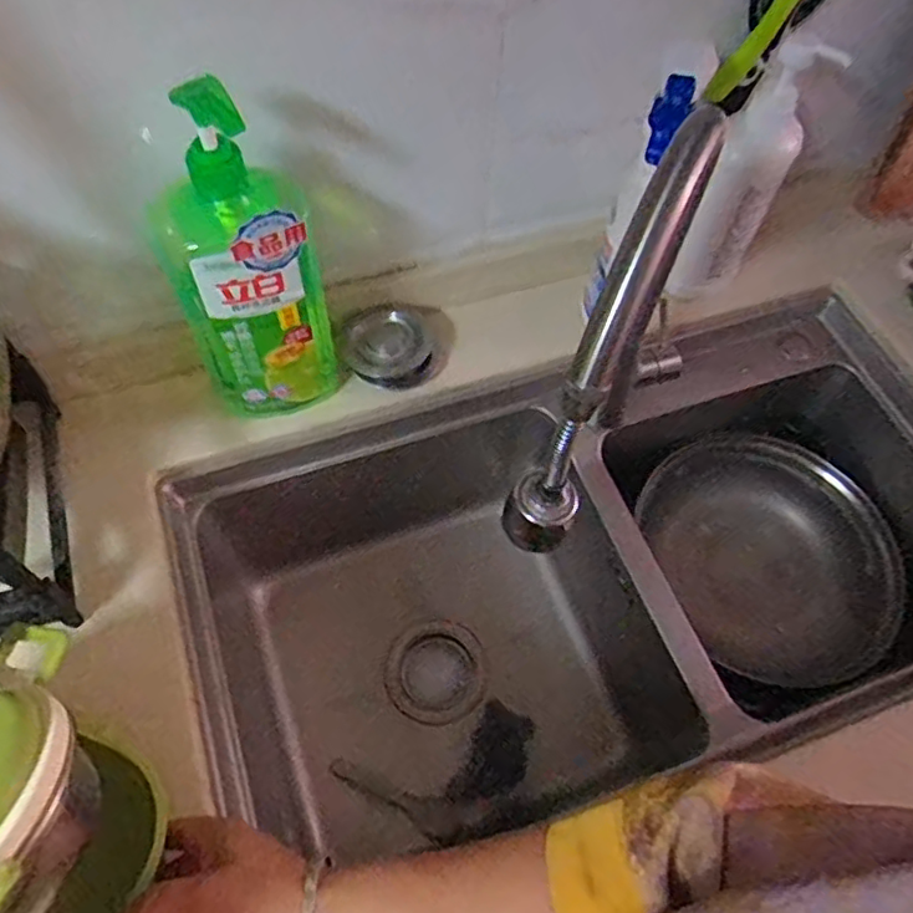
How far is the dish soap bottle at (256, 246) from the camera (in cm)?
53.8
